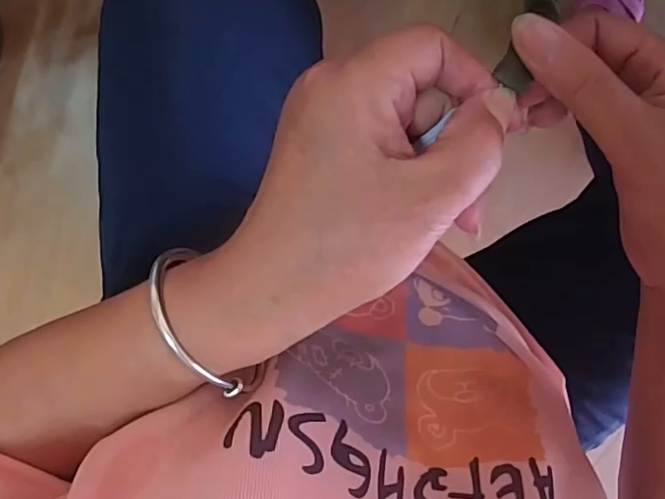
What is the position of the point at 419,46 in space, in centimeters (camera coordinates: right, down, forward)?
(3.0, -6.3, 17.7)

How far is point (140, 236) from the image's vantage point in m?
0.359

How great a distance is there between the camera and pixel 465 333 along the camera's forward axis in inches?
11.31

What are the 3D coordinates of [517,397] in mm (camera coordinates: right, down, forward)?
(87, 63, 258)

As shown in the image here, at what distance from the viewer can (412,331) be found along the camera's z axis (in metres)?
0.288

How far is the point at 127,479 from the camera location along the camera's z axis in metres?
0.178

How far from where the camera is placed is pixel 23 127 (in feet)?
2.379

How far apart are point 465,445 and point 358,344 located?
0.219 feet

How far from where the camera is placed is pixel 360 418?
0.762 ft

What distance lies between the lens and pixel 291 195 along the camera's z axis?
0.587ft

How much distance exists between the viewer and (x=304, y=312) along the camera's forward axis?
187 millimetres

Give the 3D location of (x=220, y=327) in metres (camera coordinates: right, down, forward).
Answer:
(-0.037, 0.025, 0.192)

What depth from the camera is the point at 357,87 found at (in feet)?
0.558
